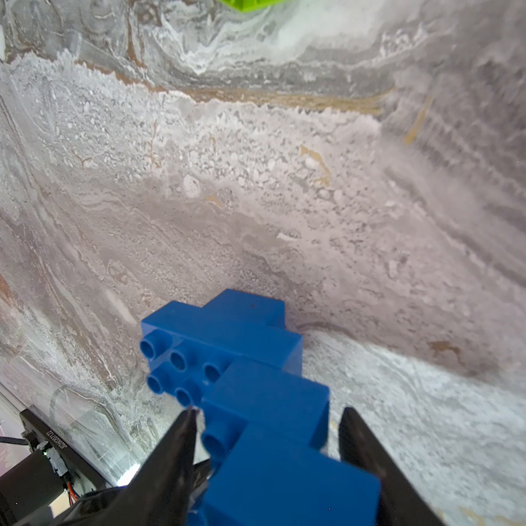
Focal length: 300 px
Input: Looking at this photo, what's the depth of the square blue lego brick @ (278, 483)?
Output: About 6.4cm
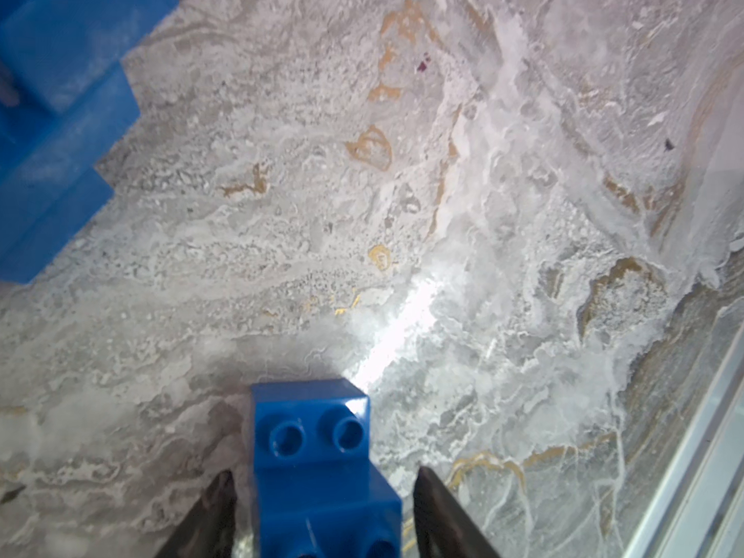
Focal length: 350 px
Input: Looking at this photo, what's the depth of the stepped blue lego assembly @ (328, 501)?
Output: About 7.5cm
